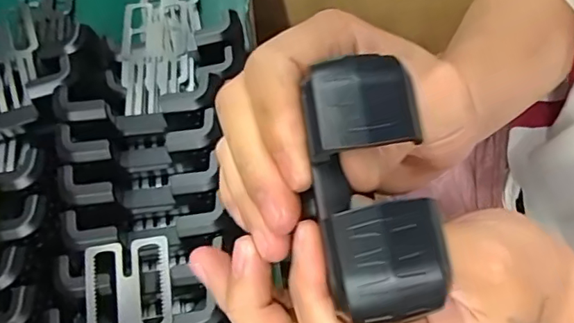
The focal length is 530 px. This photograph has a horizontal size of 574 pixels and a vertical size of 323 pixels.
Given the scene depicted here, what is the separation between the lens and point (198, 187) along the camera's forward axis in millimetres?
310

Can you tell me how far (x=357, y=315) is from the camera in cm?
14.5

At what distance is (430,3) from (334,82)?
512mm

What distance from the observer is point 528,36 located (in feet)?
0.960

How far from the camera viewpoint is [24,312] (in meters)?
0.305

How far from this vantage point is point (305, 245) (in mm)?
165

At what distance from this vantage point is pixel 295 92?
6.63 inches

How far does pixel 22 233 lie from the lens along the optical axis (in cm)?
31.7

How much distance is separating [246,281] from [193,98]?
17.2 cm

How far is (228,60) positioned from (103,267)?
0.534ft

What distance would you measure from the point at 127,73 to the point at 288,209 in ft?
0.810

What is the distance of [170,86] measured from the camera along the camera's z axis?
1.231 ft

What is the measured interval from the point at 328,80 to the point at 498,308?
0.096m

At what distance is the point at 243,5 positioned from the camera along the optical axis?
0.449 meters

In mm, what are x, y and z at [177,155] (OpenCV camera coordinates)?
(-62, -3, 325)

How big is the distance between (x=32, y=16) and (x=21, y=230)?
0.720ft

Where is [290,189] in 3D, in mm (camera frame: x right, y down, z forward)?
(2, 9, 168)

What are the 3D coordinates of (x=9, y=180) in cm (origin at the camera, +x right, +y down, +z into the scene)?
(-15.5, 1.2, 32.8)
